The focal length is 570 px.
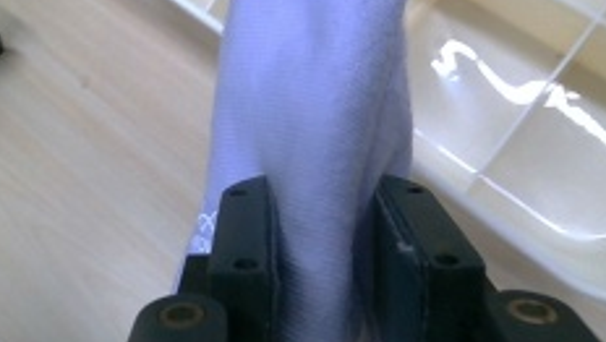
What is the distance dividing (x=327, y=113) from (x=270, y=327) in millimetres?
35

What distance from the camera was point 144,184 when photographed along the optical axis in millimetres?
274

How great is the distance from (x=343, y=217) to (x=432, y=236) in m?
0.016

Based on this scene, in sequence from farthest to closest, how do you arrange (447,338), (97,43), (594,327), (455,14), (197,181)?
(97,43)
(197,181)
(455,14)
(594,327)
(447,338)

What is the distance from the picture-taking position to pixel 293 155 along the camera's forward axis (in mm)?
94

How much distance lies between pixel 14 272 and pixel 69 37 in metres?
0.129

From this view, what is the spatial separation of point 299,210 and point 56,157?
0.238 m

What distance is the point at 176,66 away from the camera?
0.272m

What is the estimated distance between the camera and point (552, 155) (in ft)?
0.712

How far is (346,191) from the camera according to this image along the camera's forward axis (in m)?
0.092

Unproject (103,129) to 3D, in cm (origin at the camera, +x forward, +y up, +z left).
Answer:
(28.4, 2.1, 10.2)

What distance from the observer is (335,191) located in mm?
92

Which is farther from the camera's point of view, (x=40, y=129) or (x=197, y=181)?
(x=40, y=129)

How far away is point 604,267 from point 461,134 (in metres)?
0.072

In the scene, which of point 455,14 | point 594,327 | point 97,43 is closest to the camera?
point 594,327

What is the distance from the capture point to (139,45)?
27.9 cm

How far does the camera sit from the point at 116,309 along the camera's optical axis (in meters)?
0.274

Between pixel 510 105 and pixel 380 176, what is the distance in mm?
140

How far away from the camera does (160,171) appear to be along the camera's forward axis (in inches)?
10.68

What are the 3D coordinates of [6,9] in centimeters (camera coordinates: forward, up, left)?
(31.0, 9.1, 16.6)

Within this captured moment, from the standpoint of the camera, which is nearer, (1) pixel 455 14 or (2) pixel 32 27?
(1) pixel 455 14

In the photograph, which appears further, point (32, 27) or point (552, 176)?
point (32, 27)

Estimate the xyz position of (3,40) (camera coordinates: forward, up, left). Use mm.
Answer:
(308, 73, 167)
